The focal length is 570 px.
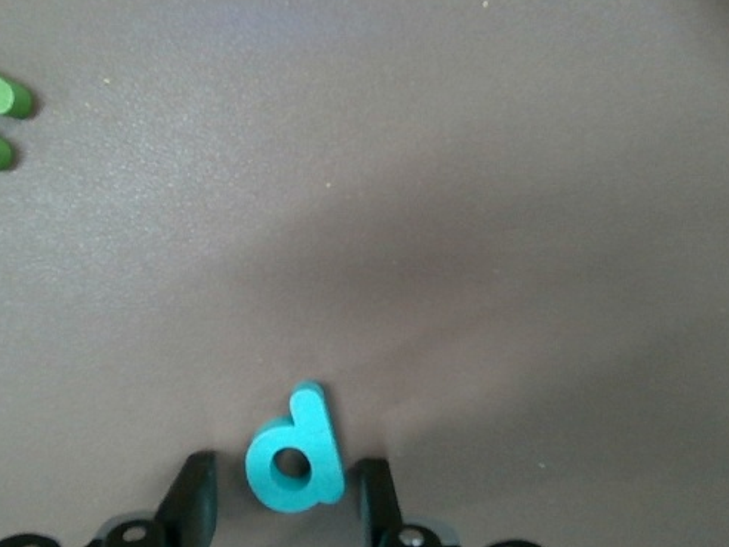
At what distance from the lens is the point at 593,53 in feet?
0.476

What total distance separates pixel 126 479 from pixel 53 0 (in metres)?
0.128

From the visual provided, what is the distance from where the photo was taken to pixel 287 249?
0.148m

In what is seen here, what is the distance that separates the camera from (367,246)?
0.148m

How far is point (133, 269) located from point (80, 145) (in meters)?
0.035

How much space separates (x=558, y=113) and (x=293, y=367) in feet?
0.307

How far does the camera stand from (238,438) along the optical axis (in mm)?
153

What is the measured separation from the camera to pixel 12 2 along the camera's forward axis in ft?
0.458

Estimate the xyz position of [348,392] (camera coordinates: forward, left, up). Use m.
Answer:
(0.152, 0.005, -0.032)

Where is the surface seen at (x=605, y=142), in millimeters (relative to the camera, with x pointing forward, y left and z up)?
(147, -60, 33)

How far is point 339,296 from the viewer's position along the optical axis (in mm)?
150

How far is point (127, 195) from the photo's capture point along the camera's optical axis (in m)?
0.145

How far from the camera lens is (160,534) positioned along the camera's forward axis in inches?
4.50

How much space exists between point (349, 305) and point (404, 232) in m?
0.023

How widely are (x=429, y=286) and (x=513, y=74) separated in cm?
5.7

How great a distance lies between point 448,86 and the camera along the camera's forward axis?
0.145 metres

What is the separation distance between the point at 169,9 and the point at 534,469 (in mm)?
153

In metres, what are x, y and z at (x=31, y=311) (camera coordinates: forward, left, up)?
(0.148, 0.090, -0.010)
